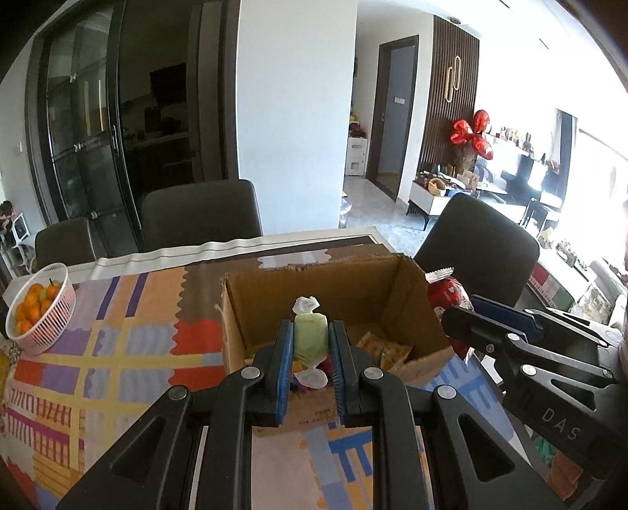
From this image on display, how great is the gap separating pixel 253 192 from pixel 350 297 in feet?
1.584

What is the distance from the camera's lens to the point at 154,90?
6.818 feet

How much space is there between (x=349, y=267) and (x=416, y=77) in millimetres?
2695

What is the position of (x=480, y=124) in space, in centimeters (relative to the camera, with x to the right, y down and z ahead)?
(183.3, -153.9, 179.1)

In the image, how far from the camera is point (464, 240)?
65.4 centimetres

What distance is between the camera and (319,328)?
0.390ft

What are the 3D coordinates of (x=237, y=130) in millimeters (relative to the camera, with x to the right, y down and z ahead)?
(-371, -690, 1040)

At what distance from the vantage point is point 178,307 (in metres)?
0.404

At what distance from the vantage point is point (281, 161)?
1.207m

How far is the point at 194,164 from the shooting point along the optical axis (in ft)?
4.376

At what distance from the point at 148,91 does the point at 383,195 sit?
3.558 meters

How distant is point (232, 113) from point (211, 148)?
1.058 feet

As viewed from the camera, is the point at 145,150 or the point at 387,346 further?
the point at 145,150

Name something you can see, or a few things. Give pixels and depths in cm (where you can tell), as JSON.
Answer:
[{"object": "open cardboard box", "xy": [314, 290]}, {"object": "pale green wrapped candy", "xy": [310, 338], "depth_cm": 11.7}, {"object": "colourful patterned tablecloth", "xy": [130, 353], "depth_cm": 30.9}]

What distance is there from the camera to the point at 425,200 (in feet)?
6.927

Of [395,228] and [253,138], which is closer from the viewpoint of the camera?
[253,138]

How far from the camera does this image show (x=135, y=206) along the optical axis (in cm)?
122.3

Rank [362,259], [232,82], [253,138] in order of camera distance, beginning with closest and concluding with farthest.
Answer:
[362,259] < [232,82] < [253,138]
